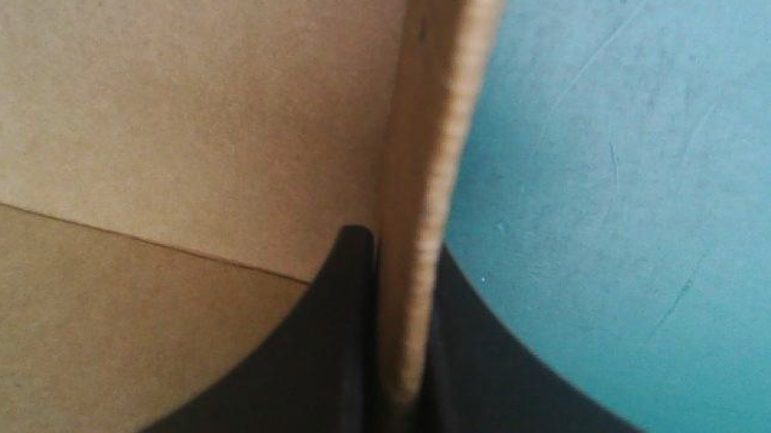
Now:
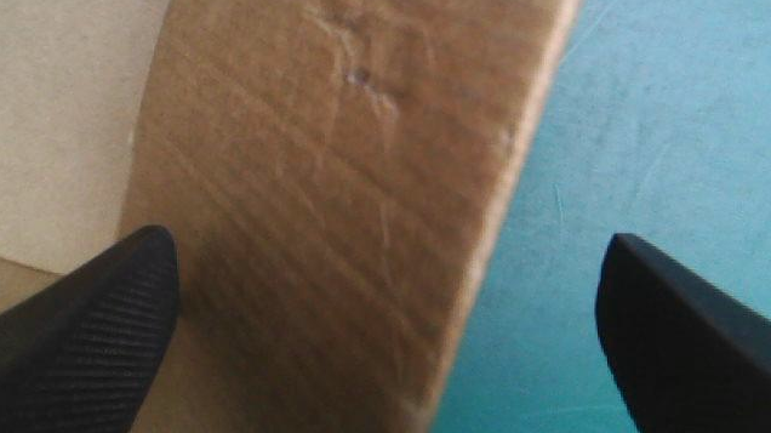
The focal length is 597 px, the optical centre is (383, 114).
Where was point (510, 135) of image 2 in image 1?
moved
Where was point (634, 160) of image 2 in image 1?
[682, 120]
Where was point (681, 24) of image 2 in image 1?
[721, 1]
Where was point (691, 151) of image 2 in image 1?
[734, 111]
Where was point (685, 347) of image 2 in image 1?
on the gripper
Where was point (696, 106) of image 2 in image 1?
[737, 72]
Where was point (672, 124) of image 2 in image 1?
[715, 88]
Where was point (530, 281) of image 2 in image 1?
[591, 228]
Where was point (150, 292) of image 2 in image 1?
on the gripper
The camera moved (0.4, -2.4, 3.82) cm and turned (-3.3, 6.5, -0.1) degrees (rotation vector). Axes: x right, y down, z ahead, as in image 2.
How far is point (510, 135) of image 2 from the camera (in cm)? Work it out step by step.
Match in image 1: it moved, so can't triangulate
Depth by eye ≈ 7.2 cm
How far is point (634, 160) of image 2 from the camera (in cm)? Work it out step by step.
Match in image 1: (682, 120)
Lens distortion: small
Corrected for the turn = (682, 120) rotated by (3.3, -6.5, 0.1) degrees = (602, 87)
Parallax in y = 87 − 160 = -73 px
Pixels from centre = 87 − 114 = -27 px
Depth = (focal length × move down − pixels from centre × move ahead) ÷ parallax = (597 × (-2.4) − (-27) × 3.82) ÷ (-73) = (-1432.8 − (-103.14)) ÷ (-73) = -1329.66 ÷ (-73) = 18.2 cm
